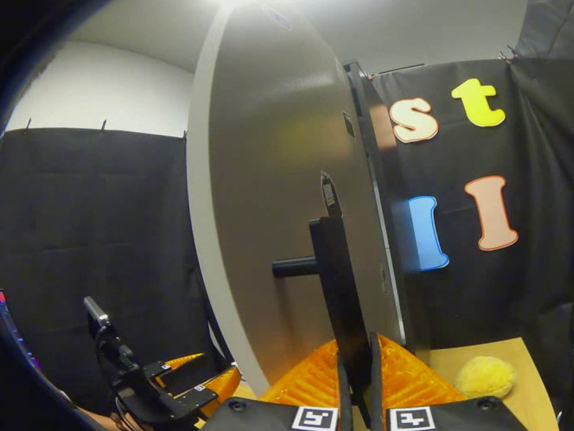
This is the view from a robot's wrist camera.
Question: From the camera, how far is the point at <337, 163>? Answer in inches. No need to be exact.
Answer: Roughly 11 inches.

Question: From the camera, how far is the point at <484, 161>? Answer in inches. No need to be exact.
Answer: Roughly 30 inches.

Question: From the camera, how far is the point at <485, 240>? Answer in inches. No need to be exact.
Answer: Roughly 29 inches.

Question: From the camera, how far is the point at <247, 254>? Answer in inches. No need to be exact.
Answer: Roughly 5 inches.

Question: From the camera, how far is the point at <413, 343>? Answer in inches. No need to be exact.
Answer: Roughly 16 inches.

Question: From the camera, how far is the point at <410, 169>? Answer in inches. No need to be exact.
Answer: Roughly 36 inches.

